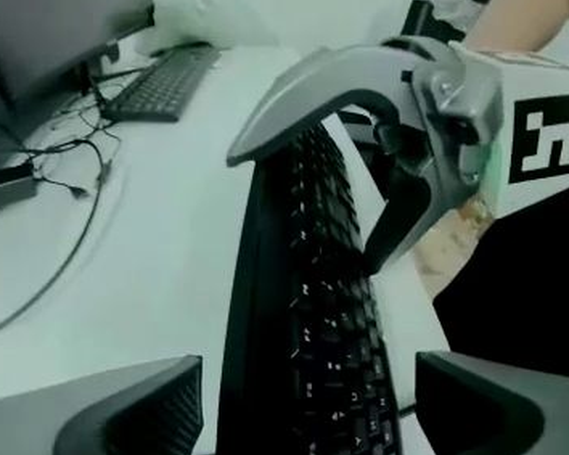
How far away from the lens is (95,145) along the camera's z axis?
12.87 inches

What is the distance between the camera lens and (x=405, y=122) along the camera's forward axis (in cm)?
11.9

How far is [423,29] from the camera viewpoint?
2.061ft

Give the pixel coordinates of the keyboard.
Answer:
(320, 364)

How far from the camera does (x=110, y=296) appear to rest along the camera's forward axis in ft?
0.611

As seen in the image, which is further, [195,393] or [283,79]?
[283,79]

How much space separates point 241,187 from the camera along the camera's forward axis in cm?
28.3

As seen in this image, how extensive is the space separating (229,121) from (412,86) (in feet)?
1.110

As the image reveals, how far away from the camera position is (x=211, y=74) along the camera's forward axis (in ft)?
1.791

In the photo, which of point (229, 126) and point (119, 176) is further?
point (229, 126)

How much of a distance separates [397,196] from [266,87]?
458 mm

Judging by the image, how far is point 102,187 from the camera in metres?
0.269

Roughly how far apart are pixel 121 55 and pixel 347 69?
0.906m

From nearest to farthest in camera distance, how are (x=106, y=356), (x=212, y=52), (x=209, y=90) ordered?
(x=106, y=356), (x=209, y=90), (x=212, y=52)

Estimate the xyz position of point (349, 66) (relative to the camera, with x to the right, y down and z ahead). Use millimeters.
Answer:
(30, -79, 104)

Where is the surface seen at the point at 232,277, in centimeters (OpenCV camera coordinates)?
(-4.6, 4.3, 20.8)

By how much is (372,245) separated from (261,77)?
0.535 m

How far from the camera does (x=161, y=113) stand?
363 mm
